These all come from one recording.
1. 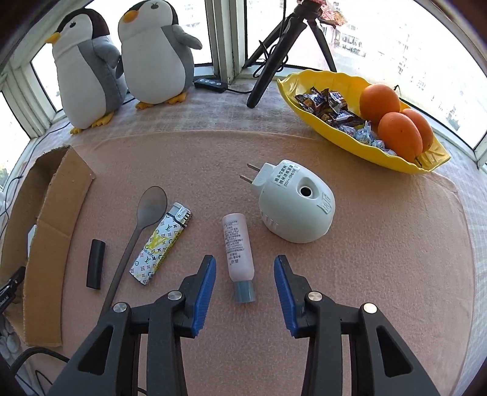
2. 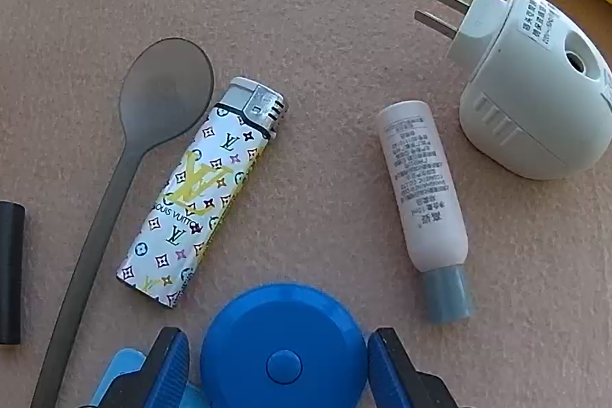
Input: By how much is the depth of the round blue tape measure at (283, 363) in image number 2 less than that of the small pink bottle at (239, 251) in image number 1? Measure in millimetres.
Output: 24
